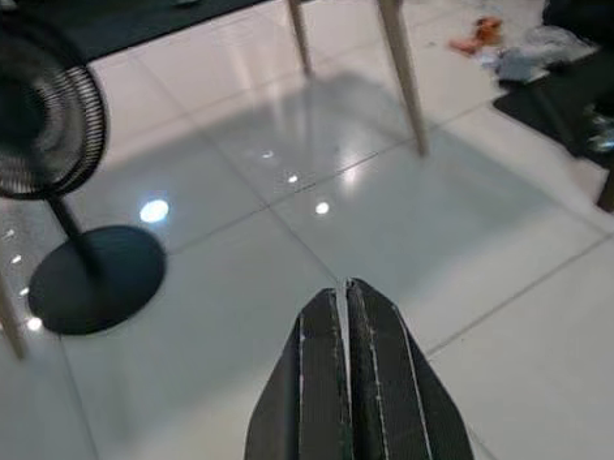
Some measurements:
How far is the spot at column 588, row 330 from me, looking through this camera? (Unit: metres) That's 0.941 m.
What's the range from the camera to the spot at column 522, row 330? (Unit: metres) Somewhere near 0.953 m.
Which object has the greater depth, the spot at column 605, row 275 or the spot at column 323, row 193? The spot at column 323, row 193 is further.
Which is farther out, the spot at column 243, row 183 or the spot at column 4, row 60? That's the spot at column 243, row 183.
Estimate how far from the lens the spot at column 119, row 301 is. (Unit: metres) It's 1.068 m away.
